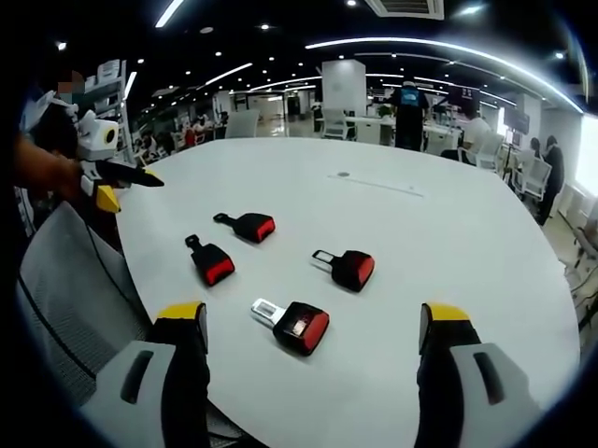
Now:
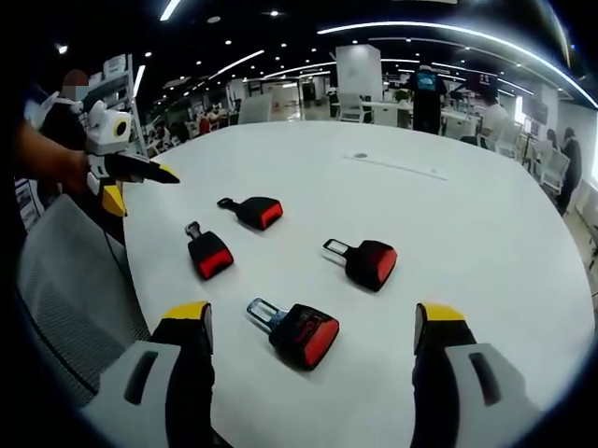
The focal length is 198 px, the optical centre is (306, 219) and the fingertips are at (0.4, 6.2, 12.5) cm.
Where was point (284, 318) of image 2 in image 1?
[284, 314]
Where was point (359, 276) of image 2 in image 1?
[343, 280]
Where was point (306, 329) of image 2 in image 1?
[303, 320]
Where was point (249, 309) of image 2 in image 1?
[252, 308]
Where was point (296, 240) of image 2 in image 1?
[288, 251]
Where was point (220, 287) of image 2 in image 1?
[224, 292]
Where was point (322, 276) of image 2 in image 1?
[311, 281]
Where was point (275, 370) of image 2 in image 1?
[277, 357]
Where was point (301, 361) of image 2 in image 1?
[300, 348]
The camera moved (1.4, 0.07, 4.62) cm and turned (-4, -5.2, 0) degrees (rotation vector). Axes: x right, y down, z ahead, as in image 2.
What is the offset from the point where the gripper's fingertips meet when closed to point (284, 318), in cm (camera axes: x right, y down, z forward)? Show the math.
In image 1: (284, 314)
Lens distortion: small
With the camera's turn undone = (284, 314) rotated by (4, 5.2, 0) degrees = (302, 297)
Shift in y = 297 − 318 = -21 px
Pixels from centre = 297 − 219 = 78 px
Depth = (focal length × move down − pixels from centre × move ahead) ÷ shift = (198 × 0.07 − 78 × 4.62) ÷ (-21) = (13.86 − 360.36) ÷ (-21) = -346.5 ÷ (-21) = 16.5 cm
Right of the camera ≈ -2.0 cm
Down from the camera ≈ 9.1 cm
From the fingertips = (right, down, depth) − fingertips = (-2.0, 9.1, 16.5) − (0.4, 6.2, 12.5) = (-2.4, 2.9, 4.0) cm
Would the fingertips close on that exact spot? no
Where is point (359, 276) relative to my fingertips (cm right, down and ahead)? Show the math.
In image 1: (343, 280)
Lens distortion: small
With the camera's turn undone = (343, 280) rotated by (4, 5.2, 0) degrees = (361, 266)
Shift in y = 266 − 276 = -10 px
Pixels from centre = 266 − 219 = 47 px
Depth = (focal length × move down − pixels from centre × move ahead) ÷ shift = (198 × 0.07 − 47 × 4.62) ÷ (-10) = (13.86 − 217.14) ÷ (-10) = -203.28 ÷ (-10) = 20.3 cm
Right of the camera ≈ 5.8 cm
Down from the camera ≈ 6.2 cm
From the fingertips = (right, down, depth) − fingertips = (5.8, 6.2, 20.3) − (0.4, 6.2, 12.5) = (5.4, 0.0, 7.8) cm
Would the fingertips close on that exact spot? no
